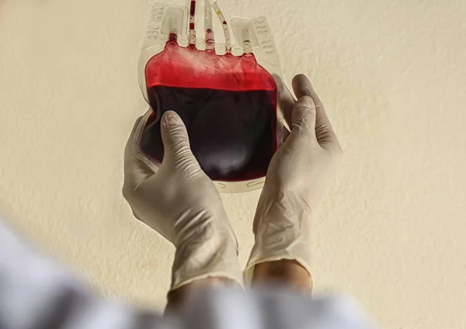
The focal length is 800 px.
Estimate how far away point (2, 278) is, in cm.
48.0
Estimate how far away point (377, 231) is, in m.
0.85
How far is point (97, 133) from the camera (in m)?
0.85
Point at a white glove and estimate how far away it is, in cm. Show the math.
Pixel: (295, 181)
Opposite edges: (248, 277), (307, 80)
Apparent span = √((307 - 248)² + (277 - 80)²) = 206 px
True span ≈ 18.5 cm
Depth = focal length · true span / apparent span = 800 · 18.5 / 206 = 71.8 cm
